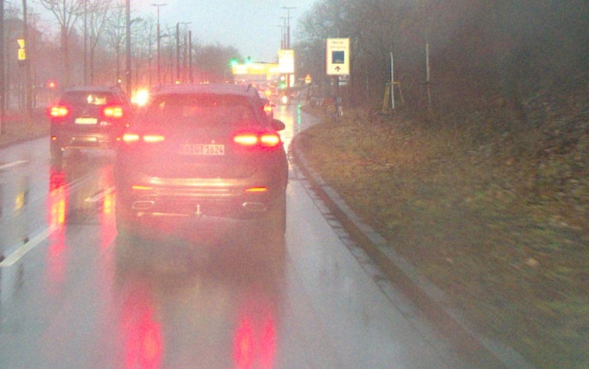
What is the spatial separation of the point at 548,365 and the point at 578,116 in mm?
14158

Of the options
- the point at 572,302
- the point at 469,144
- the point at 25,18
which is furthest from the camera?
the point at 25,18

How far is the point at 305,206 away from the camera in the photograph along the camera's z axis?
1097cm

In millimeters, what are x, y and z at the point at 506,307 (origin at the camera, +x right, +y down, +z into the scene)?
(1384, 762, 7499)

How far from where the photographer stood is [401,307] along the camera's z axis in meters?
8.37

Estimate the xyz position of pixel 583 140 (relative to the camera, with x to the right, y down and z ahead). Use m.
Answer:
(4.30, -0.64, 17.00)

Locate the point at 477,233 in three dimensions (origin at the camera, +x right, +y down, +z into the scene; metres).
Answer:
(1.81, 0.46, 11.26)

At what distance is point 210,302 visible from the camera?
10905 mm

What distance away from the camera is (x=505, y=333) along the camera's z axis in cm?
673

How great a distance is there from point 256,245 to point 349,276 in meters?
0.95

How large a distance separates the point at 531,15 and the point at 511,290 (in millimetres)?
19348

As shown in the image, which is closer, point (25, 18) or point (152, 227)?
point (152, 227)

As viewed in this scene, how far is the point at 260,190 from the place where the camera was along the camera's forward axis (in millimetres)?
10996

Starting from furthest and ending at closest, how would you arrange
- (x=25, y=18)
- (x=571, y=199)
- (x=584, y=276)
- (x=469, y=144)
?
(x=25, y=18) → (x=469, y=144) → (x=571, y=199) → (x=584, y=276)

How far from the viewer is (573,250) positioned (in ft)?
31.4

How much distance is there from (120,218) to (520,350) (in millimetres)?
5440

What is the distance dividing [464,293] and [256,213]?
338 centimetres

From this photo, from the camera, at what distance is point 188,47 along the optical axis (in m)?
10.9

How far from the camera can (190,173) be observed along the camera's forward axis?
10.9 meters

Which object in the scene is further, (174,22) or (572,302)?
(174,22)

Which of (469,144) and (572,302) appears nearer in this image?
(572,302)

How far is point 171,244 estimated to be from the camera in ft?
35.9

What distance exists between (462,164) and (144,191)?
10361 mm
